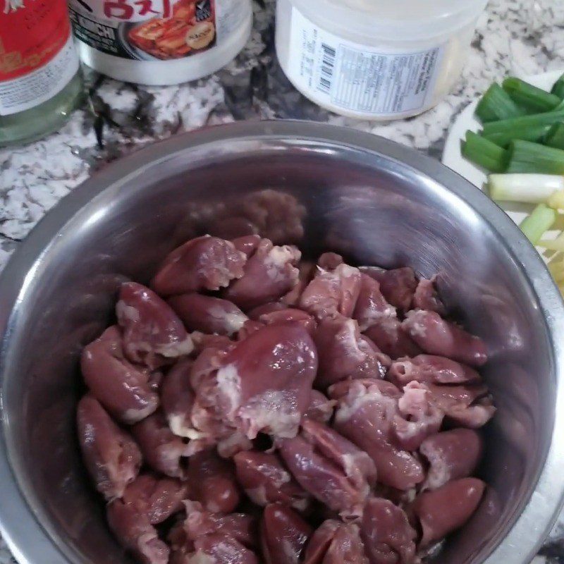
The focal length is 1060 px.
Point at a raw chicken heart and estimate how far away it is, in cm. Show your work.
Position in the image: (199, 266)
Opposite edges: (151, 282), (244, 253)
Span in the image = sqrt((244 - 151)^2 + (282 - 253)^2) = 97 px
Physical span: about 3.9 cm
Depth = focal length * physical span / span in the image = 1060 * 3.9 / 97 = 42.6 cm
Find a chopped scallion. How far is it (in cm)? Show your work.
Position in the image: (497, 105)
Opposite edges: (478, 103), (525, 112)
Span in the image = sqrt((525 - 478)^2 + (112 - 103)^2) = 48 px
Physical span: about 2.3 cm
Depth = focal length * physical span / span in the image = 1060 * 2.3 / 48 = 50.8 cm
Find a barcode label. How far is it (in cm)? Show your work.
Position in the image: (359, 71)
Opposite edges: (290, 54), (433, 89)
Span in the image = sqrt((433 - 290)^2 + (89 - 54)^2) = 147 px
Physical span: about 6.5 cm
Depth = focal length * physical span / span in the image = 1060 * 6.5 / 147 = 46.9 cm
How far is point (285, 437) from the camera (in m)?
0.40
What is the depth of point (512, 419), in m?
0.41
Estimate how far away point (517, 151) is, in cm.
48.4
